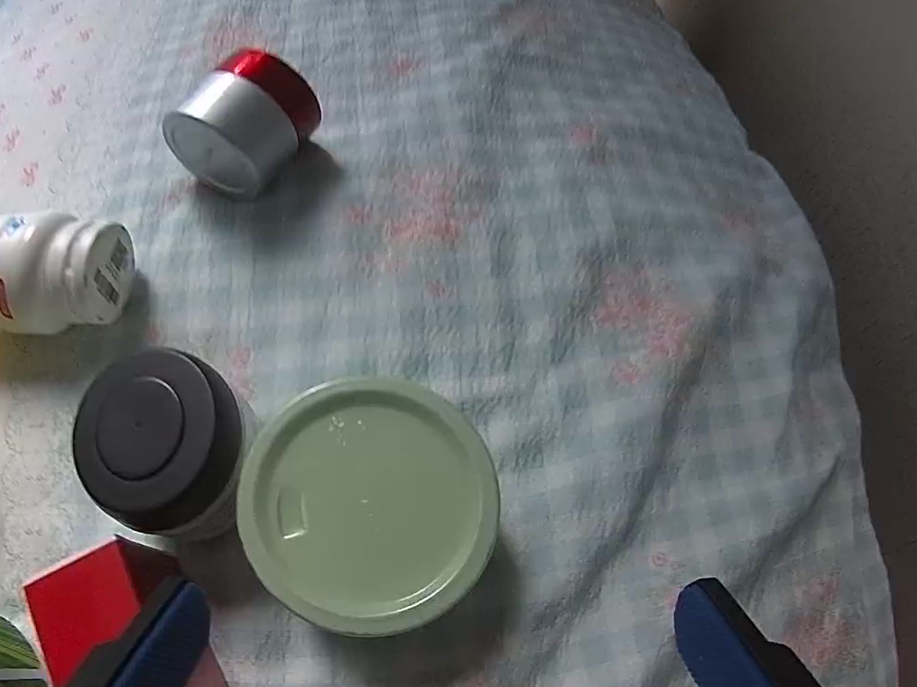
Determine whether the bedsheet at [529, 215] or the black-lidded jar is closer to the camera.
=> black-lidded jar
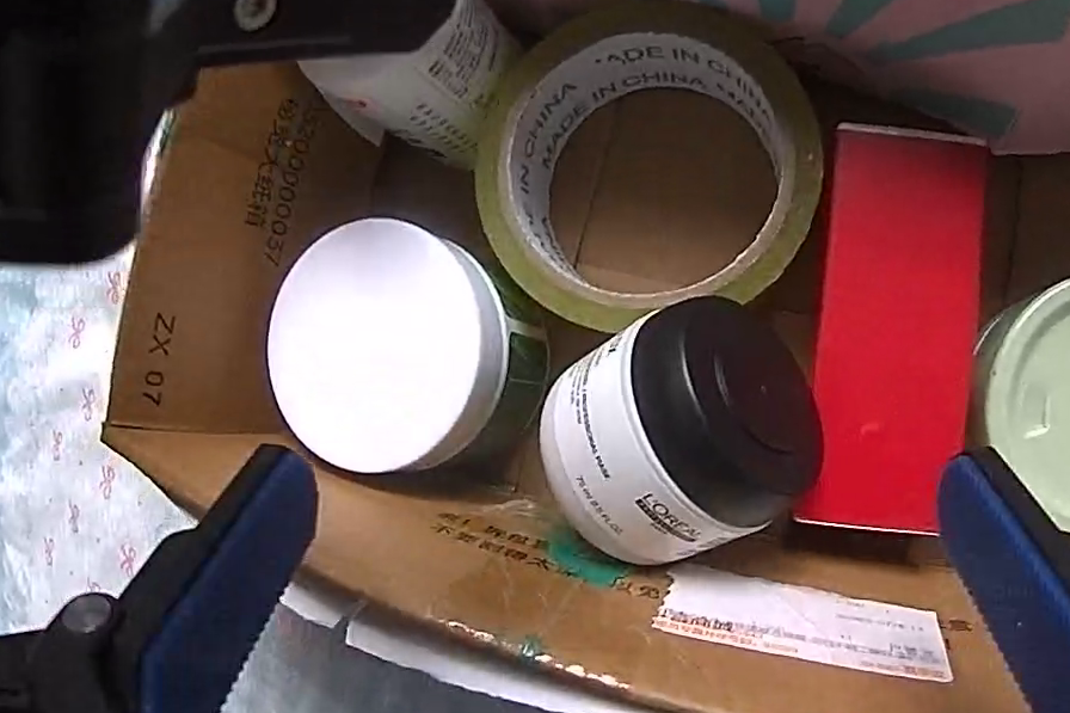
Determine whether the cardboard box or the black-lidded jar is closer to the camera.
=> black-lidded jar
